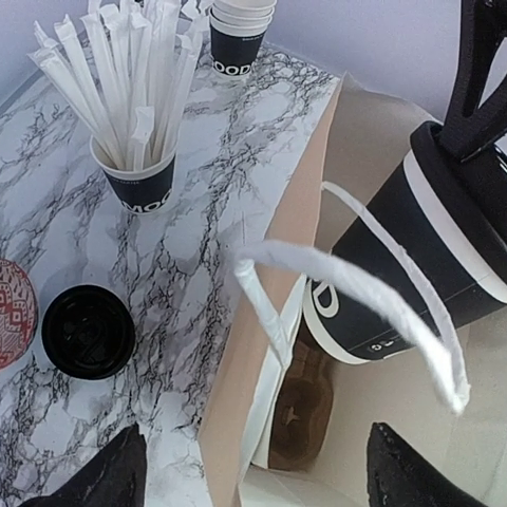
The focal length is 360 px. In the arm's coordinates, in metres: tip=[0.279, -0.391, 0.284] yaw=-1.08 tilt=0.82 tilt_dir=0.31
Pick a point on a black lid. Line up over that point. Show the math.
Black lid: at (88, 324)
Going straight down, the gripper lands at: (209, 410)
Gap right in the picture ≈ -0.122 m
Gap up in the picture ≈ 0.078 m
Picture right, in the arm's axes = (cos(yaw), sin(yaw)) = (cos(-1.08), sin(-1.08)) = (0.471, -0.882)
Picture up, in the arm's axes = (-sin(yaw), cos(yaw)) = (0.882, 0.471)
Move = gap right × picture right + gap up × picture up = -0.122 × (0.471, -0.882) + 0.078 × (0.882, 0.471) = (0.011, 0.144) m
New position = tip + move = (0.279, -0.391) + (0.011, 0.144) = (0.290, -0.247) m
Distance to move = √(0.011² + 0.144²) = 0.144 m
Lined up before the move (within 0.02 m)? 0.144 ≥ 0.02, so no
